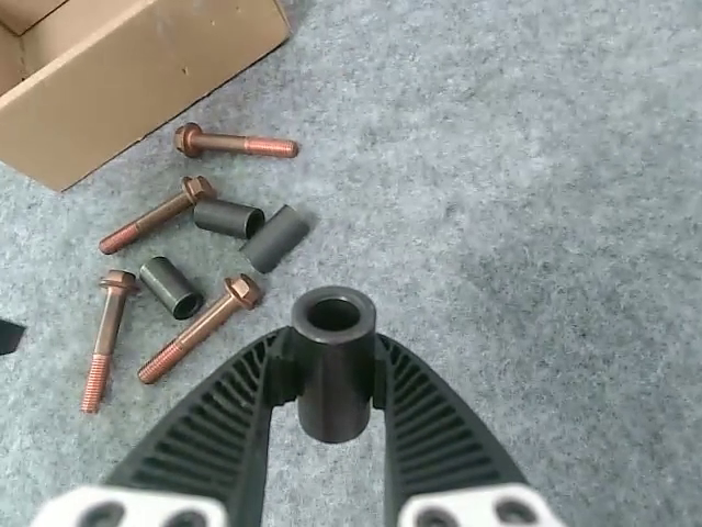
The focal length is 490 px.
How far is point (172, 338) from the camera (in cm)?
26.2
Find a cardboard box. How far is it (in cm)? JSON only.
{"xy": [103, 70], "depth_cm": 26.6}
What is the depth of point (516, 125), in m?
0.251
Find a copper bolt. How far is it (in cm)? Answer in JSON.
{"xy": [242, 293], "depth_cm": 24.4}
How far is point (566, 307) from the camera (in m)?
0.213
